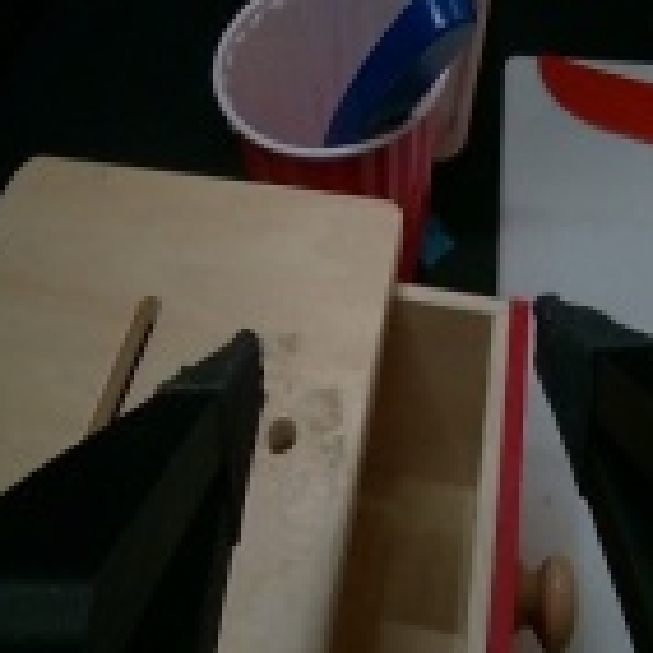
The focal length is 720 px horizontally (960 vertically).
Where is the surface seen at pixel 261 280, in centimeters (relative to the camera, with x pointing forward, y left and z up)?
(20.7, 1.8, 1.0)

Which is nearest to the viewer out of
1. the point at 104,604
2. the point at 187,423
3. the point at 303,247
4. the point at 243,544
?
the point at 104,604

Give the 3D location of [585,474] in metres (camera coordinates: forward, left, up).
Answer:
(0.126, -0.046, -0.020)

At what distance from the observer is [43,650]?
7.4 cm

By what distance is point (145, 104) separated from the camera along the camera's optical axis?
413 mm

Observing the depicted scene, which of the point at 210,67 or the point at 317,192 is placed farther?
the point at 210,67

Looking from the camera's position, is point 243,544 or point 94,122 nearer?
point 243,544

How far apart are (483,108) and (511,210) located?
6.3 centimetres

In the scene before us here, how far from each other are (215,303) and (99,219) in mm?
49

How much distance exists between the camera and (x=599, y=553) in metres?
0.248

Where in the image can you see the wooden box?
(118, 372)

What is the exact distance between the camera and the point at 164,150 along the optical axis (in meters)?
0.389

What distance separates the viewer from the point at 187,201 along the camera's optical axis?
22.6 cm

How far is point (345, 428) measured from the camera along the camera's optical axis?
18.0 centimetres

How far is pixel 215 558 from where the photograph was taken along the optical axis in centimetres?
12.0

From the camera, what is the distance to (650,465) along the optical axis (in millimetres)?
100

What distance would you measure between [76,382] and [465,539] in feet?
0.443

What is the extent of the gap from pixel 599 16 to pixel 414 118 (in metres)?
0.235
